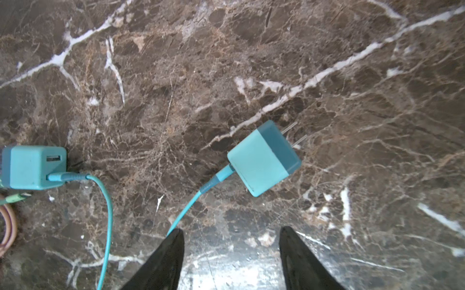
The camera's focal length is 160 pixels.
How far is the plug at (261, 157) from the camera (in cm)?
11.9
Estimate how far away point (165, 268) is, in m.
0.070
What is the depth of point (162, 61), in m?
0.167
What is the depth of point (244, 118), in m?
0.153
